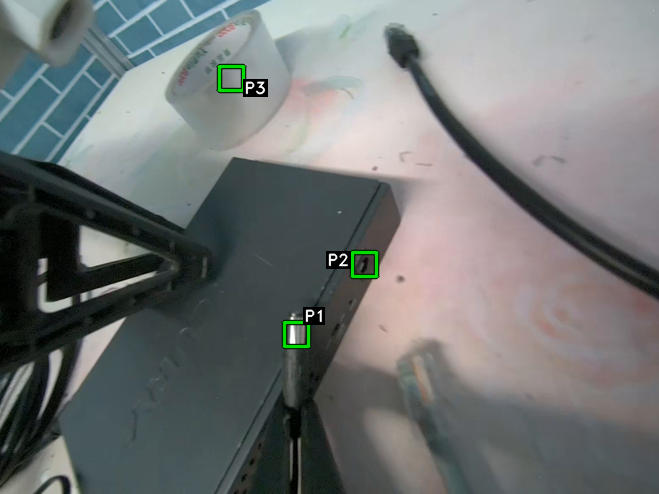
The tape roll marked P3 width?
About 8.5 centimetres.
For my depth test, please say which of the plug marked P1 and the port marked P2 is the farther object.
I think the port.
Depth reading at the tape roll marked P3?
Roughly 19.4 centimetres from the viewpoint.
